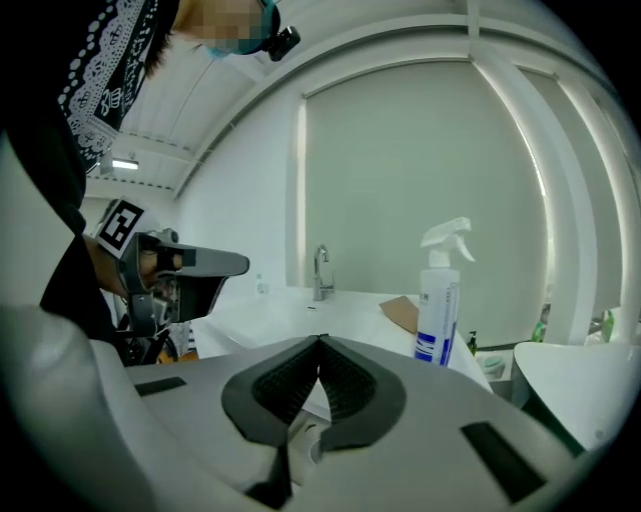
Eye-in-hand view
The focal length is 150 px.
depth excess of the surface at 232,182 over the surface at 249,301: 53.3 centimetres.
the surface at 409,224 camera depth: 67.4 centimetres.
distance from camera to the surface at 224,254: 15.7 centimetres.
